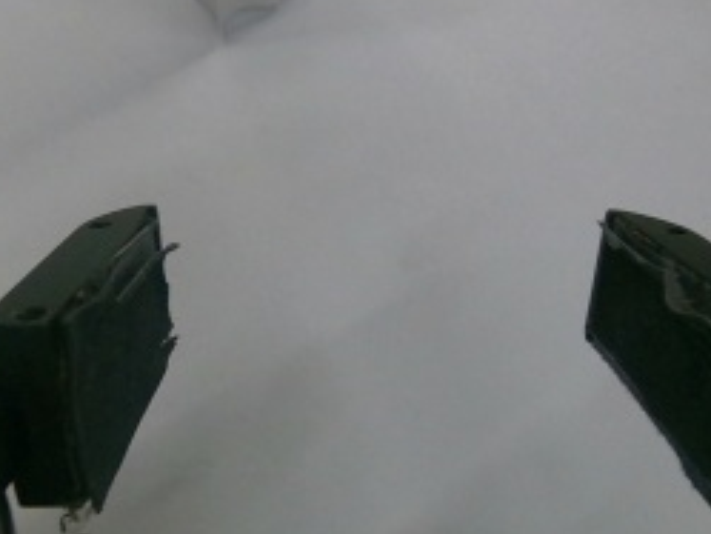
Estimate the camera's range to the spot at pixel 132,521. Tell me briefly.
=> Approximately 12.1 centimeters.
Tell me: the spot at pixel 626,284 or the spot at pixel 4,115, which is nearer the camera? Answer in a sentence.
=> The spot at pixel 626,284 is closer.
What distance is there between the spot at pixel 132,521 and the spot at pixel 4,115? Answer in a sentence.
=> My estimate is 11.5 centimeters.
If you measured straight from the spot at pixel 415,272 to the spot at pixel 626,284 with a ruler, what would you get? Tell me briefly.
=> approx 7.0 centimeters
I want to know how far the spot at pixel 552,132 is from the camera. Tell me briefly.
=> About 20.0 centimeters.
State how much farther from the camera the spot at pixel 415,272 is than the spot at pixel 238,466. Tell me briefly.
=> Roughly 3.3 centimeters farther from the camera.
